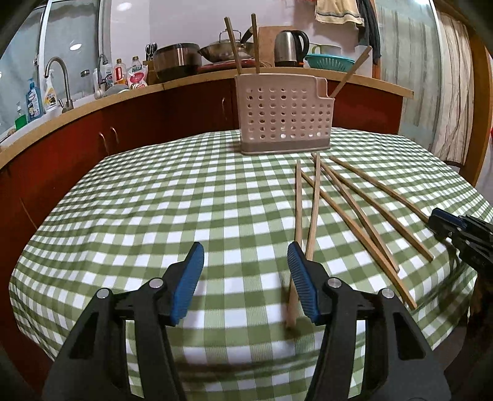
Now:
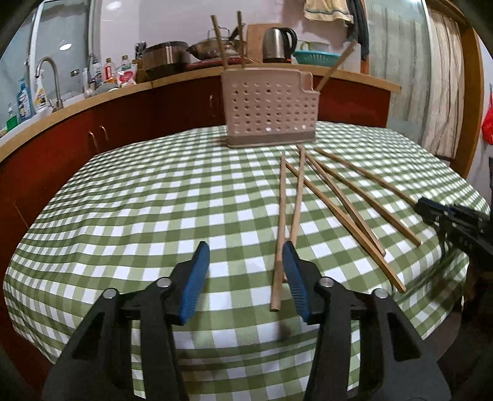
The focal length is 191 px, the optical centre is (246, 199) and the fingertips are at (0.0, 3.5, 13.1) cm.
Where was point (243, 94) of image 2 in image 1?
[257, 99]
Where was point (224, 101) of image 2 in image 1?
[238, 106]
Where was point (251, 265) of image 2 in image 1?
[267, 280]
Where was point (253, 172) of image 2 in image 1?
[268, 181]
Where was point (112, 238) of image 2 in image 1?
[123, 247]
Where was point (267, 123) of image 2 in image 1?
[282, 129]
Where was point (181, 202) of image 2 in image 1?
[194, 211]
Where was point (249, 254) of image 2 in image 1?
[265, 269]
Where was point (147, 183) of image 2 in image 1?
[158, 190]
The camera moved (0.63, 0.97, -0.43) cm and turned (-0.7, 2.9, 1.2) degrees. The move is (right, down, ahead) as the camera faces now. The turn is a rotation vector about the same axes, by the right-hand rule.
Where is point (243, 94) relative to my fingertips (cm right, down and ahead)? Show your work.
In image 1: (257, 99)
Lens distortion: too large to triangulate
Depth ~ 28.7 cm
Right of the camera ~ -0.6 cm
Down from the camera ~ -17.7 cm
From the fingertips = (right, down, depth) - fingertips = (-0.6, -17.7, 28.7) - (0.0, 3.5, 13.1) = (-0.6, -21.2, 15.6) cm
Is that point where the fingertips would close? no
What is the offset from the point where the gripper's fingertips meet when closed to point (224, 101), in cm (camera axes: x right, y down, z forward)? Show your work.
In image 1: (238, 106)
Lens distortion: too large to triangulate
Depth ~ 29.9 cm
Right of the camera ~ -3.8 cm
Down from the camera ~ -17.0 cm
From the fingertips = (right, down, depth) - fingertips = (-3.8, -17.0, 29.9) - (0.0, 3.5, 13.1) = (-3.8, -20.5, 16.8) cm
Is that point where the fingertips would close? no
